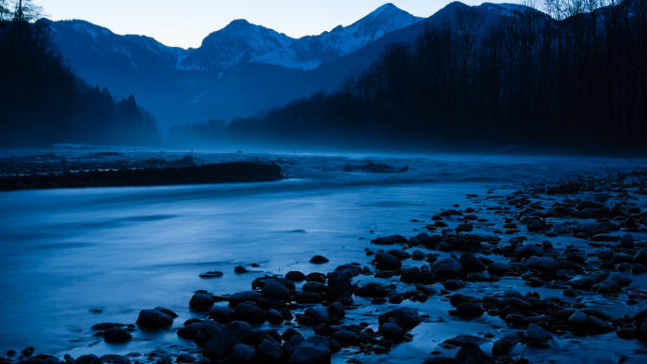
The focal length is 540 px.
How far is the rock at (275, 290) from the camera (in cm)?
455.5
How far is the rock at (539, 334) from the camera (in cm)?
352.7
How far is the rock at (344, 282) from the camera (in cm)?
473.8
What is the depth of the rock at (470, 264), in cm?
555.1
